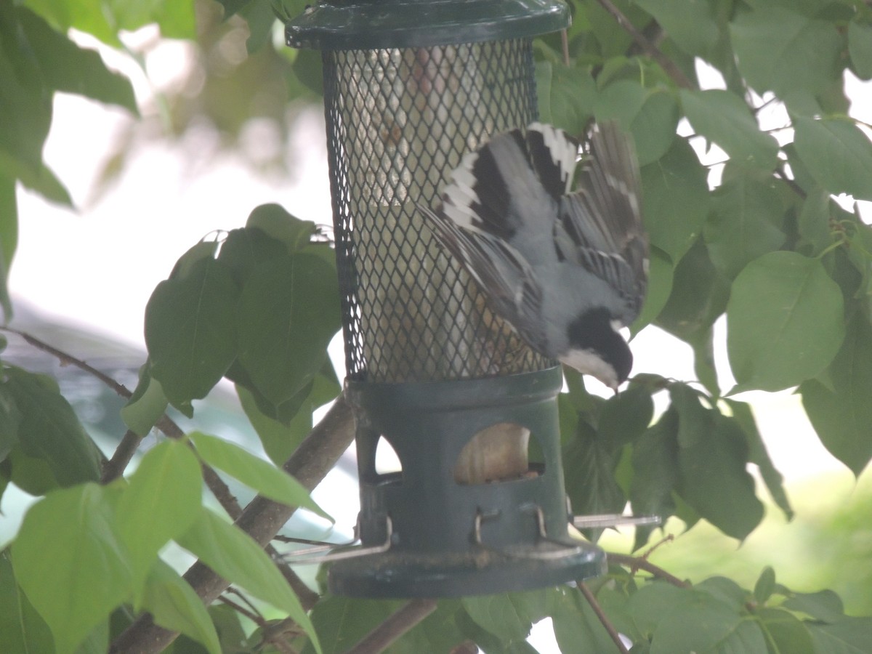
> Give me the depth of the metal hook seen at (x=341, y=554). A rough figure will do. Tell me briefly.
I'd estimate 85 cm.
> Straight-line distance, the metal hook seen at (x=341, y=554) to the metal mesh cylinder seen at (x=386, y=190)? A rough figure will do. Tell me briefly.
The distance is about 20 cm.
> Let me know the depth of the metal mesh cylinder. A rough figure will do. Tell me briefly.
Looks like 92 cm.
> What's the range from the camera to the feeder base? A rough figure will do. Tell me briefly.
I'd estimate 85 cm.
> The green leaf seen at (x=192, y=331) — depth? A rough figure will do. Tell me briefly.
About 87 cm.
> how far away is the point at (x=833, y=421) from the camera in this shot
A rough figure will do. Tell me briefly.
It's 88 cm away.
